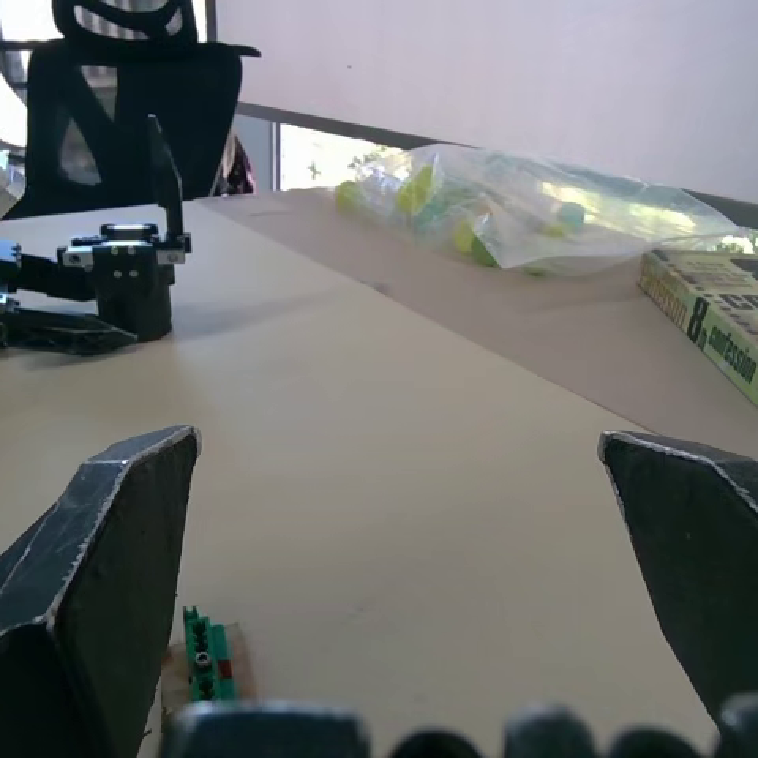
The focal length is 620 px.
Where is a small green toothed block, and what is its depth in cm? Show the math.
Position in the image: (207, 643)
Opposite edges: (188, 656), (229, 652)
Apparent span = √((229 − 188)² + (656 − 652)²) = 41 px
Real span ≈ 1.3 cm
Depth = focal length × real span / apparent span = 620 × 1.3 / 41 = 19.7 cm
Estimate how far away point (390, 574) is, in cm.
24.5
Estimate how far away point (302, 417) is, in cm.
34.2
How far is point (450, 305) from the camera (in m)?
0.51
